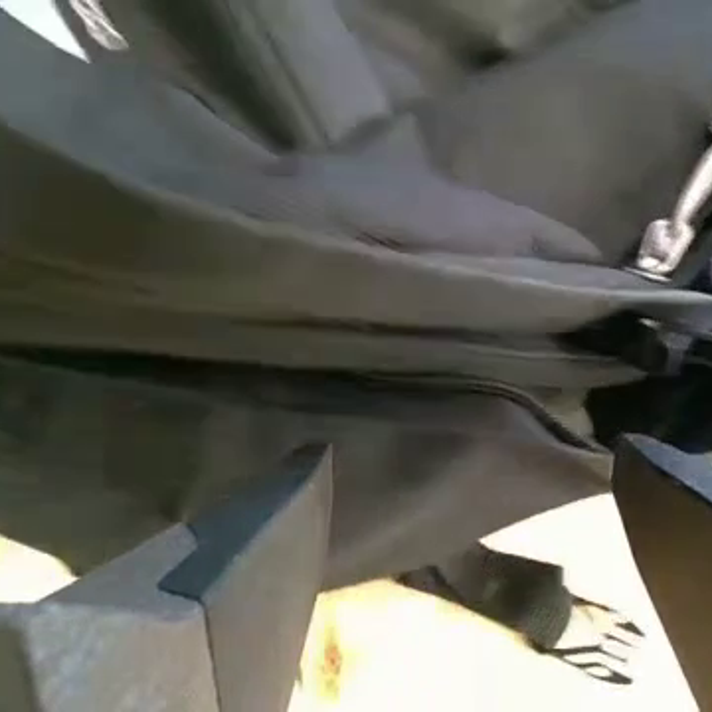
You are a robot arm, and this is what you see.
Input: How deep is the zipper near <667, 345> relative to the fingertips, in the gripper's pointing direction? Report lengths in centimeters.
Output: 5.8 centimeters
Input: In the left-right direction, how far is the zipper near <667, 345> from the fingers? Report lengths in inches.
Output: 2.0 inches right
